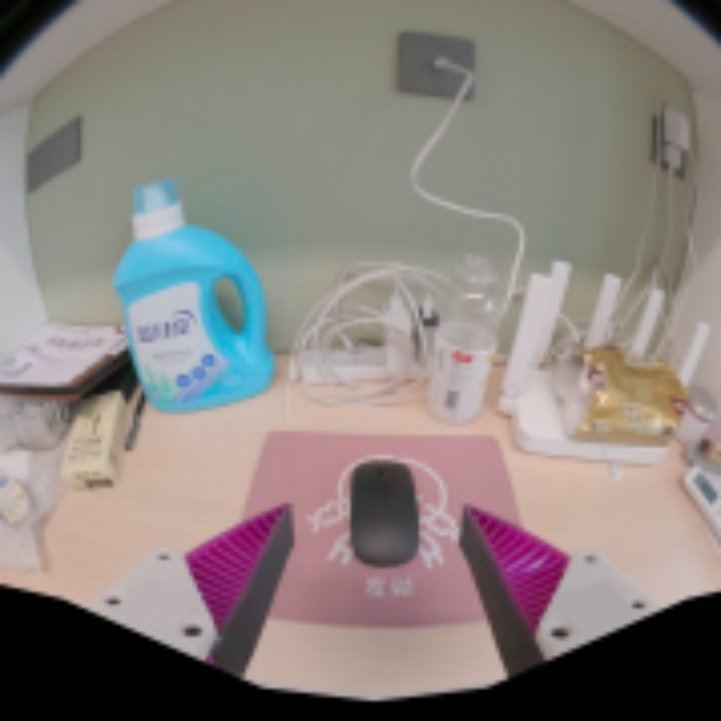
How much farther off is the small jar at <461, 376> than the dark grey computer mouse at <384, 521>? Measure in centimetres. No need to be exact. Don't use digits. Nine centimetres.
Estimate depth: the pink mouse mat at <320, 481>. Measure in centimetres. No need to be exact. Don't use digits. Thirty-three centimetres.
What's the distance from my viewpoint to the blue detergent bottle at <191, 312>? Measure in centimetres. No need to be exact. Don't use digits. Thirty-five centimetres.
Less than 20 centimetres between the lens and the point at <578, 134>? No.
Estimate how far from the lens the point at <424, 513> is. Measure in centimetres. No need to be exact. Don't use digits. Thirty centimetres.
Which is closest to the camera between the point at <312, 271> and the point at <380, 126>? The point at <380, 126>.
